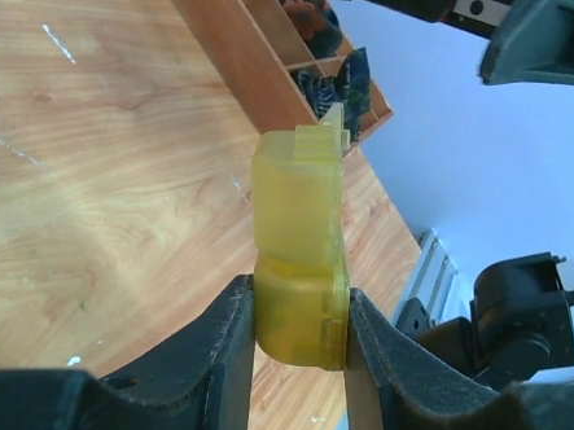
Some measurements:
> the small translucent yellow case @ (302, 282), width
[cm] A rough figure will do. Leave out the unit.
2
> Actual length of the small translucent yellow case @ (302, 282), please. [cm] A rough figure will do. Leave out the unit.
6
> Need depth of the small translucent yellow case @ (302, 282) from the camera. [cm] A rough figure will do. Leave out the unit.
12
